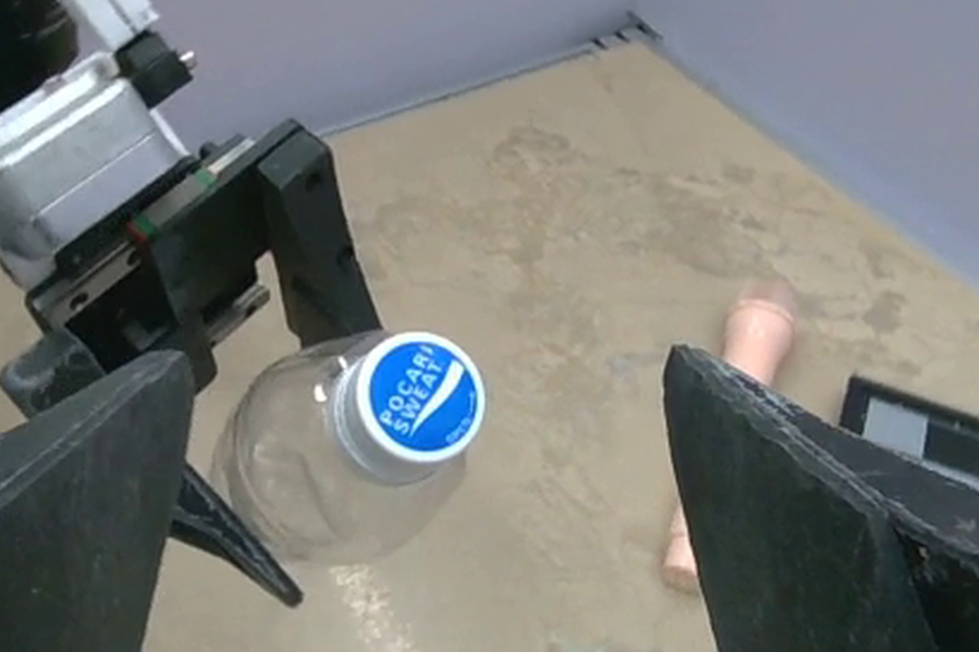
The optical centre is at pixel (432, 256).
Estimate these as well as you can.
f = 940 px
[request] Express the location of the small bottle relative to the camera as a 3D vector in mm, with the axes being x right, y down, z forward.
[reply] -21, 46, 219
